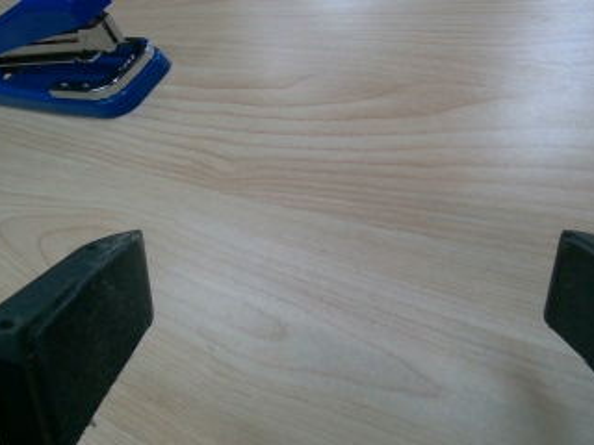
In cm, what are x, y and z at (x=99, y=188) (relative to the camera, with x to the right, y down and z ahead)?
(-9.4, -1.6, 19.5)

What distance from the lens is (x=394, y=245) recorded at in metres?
0.14

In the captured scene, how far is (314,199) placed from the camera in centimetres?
16.0

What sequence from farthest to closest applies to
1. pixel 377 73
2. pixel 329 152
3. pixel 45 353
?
pixel 377 73 > pixel 329 152 > pixel 45 353

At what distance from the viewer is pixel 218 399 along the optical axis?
0.12 meters

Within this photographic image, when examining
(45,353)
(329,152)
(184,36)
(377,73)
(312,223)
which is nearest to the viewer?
(45,353)

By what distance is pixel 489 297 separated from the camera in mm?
120

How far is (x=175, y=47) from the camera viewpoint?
0.27 m

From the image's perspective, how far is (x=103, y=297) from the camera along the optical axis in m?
0.07

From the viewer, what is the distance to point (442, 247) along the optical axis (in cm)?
13.3

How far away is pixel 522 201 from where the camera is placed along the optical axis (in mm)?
137

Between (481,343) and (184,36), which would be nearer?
(481,343)

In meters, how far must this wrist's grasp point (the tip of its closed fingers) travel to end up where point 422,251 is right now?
0.04

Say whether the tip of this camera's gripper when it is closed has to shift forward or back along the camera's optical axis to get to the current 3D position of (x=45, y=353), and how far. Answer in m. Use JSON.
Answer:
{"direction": "back", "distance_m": 0.053}

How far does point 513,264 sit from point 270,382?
0.08 m

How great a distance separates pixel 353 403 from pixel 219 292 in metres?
0.06

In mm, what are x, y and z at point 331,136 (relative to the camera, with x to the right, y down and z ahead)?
(16, -39, 180)

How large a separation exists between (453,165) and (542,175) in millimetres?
31

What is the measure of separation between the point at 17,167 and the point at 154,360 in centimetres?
15.5

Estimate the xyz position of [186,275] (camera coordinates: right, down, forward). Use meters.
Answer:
(-0.041, 0.020, 0.151)

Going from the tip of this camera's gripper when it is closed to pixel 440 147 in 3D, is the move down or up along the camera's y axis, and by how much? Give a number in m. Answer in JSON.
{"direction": "up", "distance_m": 0.037}

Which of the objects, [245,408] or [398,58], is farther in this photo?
[398,58]

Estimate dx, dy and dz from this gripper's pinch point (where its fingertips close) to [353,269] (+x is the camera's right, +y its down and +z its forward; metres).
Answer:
(0.005, 0.010, 0.025)

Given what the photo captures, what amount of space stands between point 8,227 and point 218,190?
10.4 cm

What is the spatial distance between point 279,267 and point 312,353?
33mm

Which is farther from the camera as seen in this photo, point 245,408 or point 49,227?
point 49,227

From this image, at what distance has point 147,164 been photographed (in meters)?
0.20
